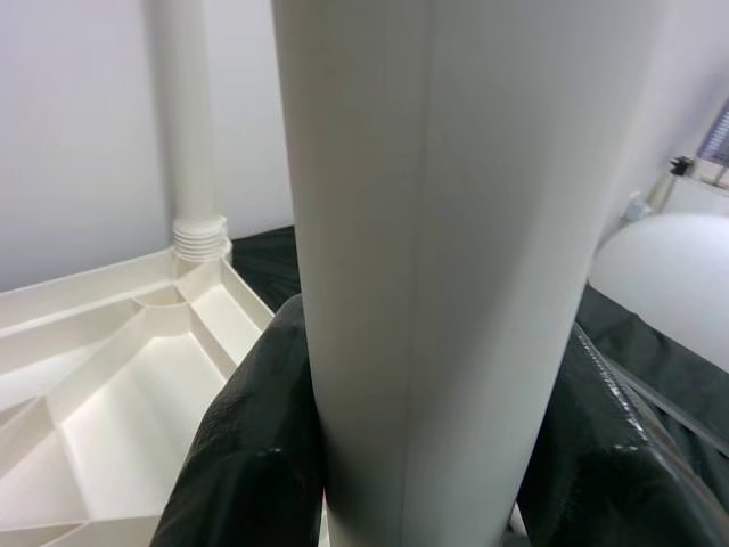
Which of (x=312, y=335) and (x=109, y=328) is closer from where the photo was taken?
(x=312, y=335)

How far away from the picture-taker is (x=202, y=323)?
408 mm

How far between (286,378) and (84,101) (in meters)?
0.42

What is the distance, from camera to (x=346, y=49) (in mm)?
46

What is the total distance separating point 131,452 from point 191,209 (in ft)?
0.80

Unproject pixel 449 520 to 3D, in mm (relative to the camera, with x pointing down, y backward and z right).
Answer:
(33, -62, 11)

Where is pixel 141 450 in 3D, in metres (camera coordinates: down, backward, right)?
(0.120, -0.314, -0.155)

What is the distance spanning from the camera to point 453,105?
0.04 meters

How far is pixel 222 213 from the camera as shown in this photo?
1.672 ft

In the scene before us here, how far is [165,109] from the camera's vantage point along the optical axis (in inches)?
16.43

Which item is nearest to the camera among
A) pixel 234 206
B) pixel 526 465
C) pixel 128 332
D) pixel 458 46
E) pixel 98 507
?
pixel 458 46

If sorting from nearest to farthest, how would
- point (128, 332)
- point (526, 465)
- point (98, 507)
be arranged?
point (526, 465)
point (98, 507)
point (128, 332)

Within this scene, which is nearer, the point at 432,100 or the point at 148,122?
the point at 432,100

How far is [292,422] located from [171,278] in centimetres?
43.0

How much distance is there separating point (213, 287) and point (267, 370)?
423 millimetres

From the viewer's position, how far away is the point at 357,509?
0.07 m

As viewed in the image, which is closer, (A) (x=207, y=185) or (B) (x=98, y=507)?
(B) (x=98, y=507)

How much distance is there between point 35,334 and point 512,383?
408mm

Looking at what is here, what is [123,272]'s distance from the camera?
1.375 ft

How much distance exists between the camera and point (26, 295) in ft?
1.19

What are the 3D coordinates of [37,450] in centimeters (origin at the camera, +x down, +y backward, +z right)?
(11.5, -30.1, -21.7)

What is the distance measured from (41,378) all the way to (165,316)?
10.1 cm

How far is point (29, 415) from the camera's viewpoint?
11.97 inches
